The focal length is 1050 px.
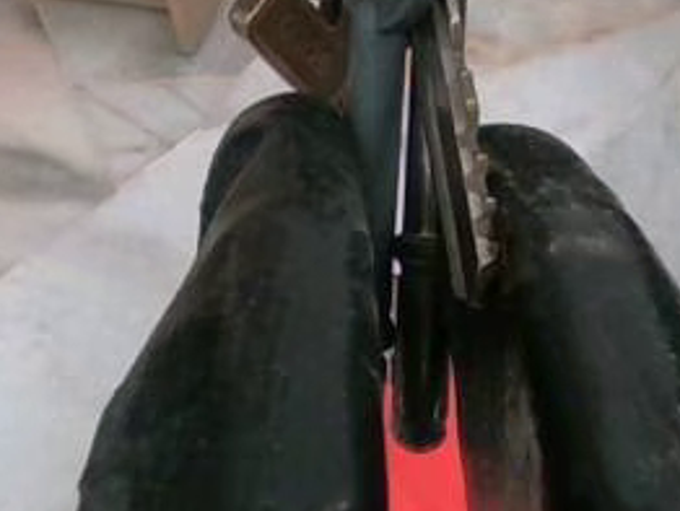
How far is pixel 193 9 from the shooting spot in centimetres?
100.1

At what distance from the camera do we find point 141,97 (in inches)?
39.87

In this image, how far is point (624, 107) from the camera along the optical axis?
987mm

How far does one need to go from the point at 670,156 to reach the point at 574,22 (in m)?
0.188

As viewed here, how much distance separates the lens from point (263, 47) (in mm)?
109

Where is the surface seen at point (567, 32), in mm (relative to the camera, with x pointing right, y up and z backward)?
(230, 229, -1043)

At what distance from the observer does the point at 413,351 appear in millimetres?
88

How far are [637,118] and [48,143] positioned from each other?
1.847ft

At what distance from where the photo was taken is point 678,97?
990 mm

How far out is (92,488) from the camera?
0.063 metres

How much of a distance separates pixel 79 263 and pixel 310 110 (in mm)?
860

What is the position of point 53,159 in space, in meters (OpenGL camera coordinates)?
(-0.274, 0.092, -0.976)

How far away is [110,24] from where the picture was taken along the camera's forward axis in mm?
1067

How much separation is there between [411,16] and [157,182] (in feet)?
2.932

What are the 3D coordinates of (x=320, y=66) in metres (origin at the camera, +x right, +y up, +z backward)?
(-0.002, 0.019, -0.105)

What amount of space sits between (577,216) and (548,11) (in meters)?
1.038

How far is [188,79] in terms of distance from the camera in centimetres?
102.3
